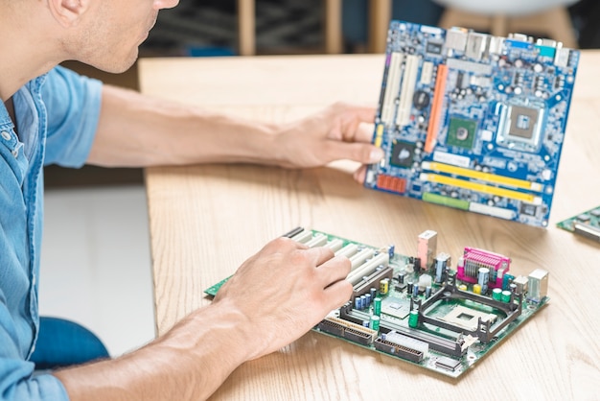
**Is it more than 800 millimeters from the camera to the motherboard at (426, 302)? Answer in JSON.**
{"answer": true}

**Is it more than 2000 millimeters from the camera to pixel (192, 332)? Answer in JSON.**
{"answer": false}

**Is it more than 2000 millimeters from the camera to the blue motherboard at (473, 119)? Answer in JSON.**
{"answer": false}

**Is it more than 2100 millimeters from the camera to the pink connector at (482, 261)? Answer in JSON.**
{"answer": false}

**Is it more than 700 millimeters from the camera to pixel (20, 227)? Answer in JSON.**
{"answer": true}

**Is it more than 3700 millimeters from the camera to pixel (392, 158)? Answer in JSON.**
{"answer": false}

